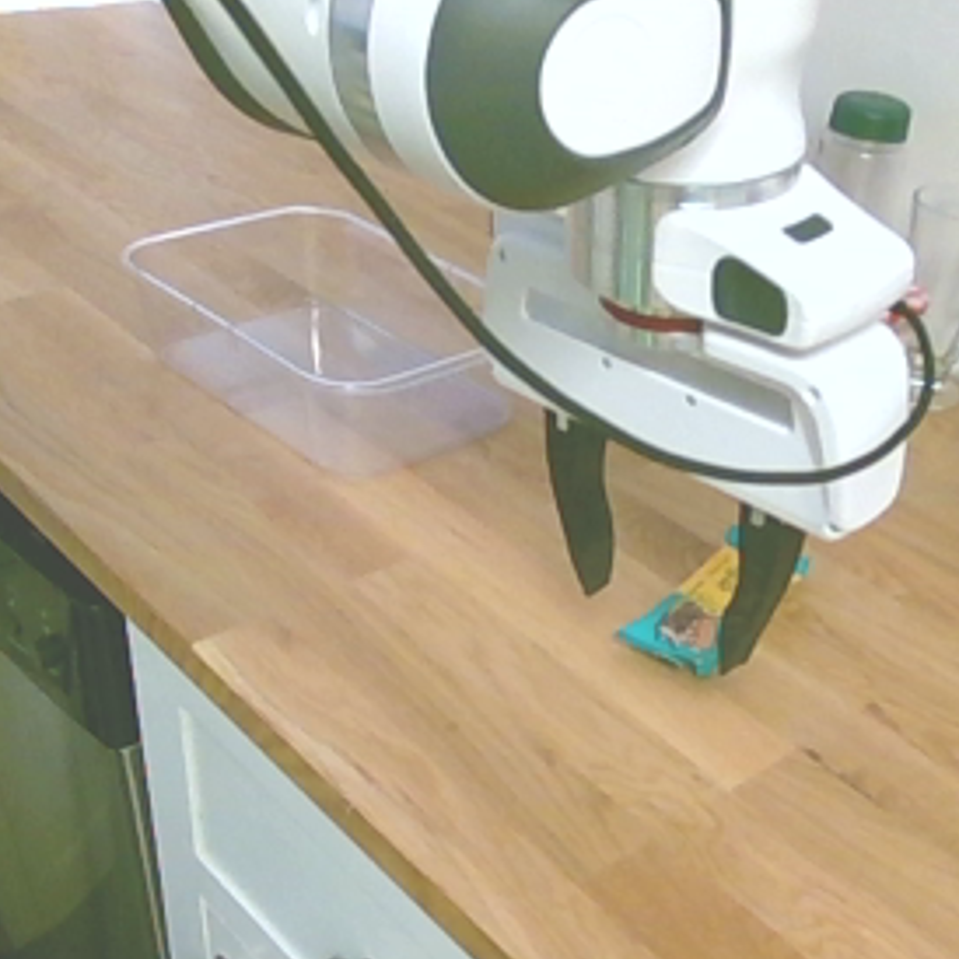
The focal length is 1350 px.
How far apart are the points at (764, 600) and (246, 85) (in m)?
0.29
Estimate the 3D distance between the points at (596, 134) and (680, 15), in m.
0.04
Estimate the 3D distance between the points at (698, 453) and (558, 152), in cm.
17.6
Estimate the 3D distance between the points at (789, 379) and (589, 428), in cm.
12.7
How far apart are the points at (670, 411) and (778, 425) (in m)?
0.06
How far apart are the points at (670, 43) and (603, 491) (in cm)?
25.3
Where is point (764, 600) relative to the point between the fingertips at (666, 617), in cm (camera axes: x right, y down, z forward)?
3.9, -0.6, -5.1
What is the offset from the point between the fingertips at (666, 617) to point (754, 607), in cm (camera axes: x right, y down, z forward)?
3.4, -0.3, -5.6
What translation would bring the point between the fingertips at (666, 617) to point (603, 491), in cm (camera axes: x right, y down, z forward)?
-3.0, -5.8, -1.2
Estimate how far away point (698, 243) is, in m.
0.47
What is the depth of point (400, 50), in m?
0.38
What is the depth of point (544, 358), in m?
0.58
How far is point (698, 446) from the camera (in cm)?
54.3
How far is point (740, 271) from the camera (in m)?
0.47
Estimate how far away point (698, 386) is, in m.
0.53
